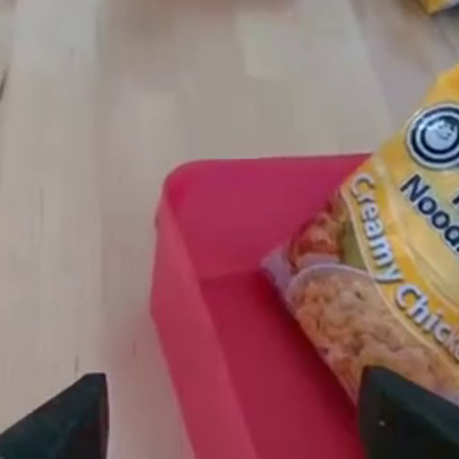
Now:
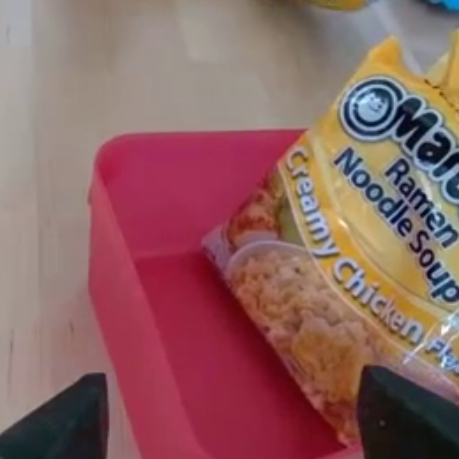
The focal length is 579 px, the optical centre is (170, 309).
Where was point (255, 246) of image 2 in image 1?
[316, 268]
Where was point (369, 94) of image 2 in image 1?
[438, 121]
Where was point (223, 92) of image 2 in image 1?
[283, 110]
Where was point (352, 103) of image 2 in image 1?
[419, 130]
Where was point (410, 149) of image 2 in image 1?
out of view
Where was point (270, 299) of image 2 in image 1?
[330, 321]
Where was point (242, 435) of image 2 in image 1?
[300, 457]
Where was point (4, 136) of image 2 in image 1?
[71, 156]
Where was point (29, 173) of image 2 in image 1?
[94, 193]
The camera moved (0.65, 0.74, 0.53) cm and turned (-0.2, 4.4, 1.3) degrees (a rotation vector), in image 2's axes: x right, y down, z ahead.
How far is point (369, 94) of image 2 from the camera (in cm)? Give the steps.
Same point in image 1: (438, 121)
Lens distortion: small
Corrected for the turn = (438, 121) rotated by (0.2, -4.4, -1.3) degrees = (382, 119)
Disparity in y = 119 − 94 = 25 px
Pixels from centre = 119 − 309 = -190 px
Depth = (focal length × move down − pixels from centre × move ahead) ÷ disparity = (579 × 0.74 − (-190) × 0.53) ÷ 25 = (428.46 − (-100.7)) ÷ 25 = 529.16 ÷ 25 = 21.2 cm
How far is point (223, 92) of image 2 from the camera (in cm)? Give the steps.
Same point in image 1: (283, 110)
Lens distortion: small
Corrected for the turn = (283, 110) rotated by (0.2, -4.4, -1.3) degrees = (233, 108)
Disparity in y = 108 − 92 = 16 px
Pixels from centre = 108 − 309 = -201 px
Depth = (focal length × move down − pixels from centre × move ahead) ÷ disparity = (579 × 0.74 − (-201) × 0.53) ÷ 16 = (428.46 − (-106.53)) ÷ 16 = 534.99 ÷ 16 = 33.4 cm
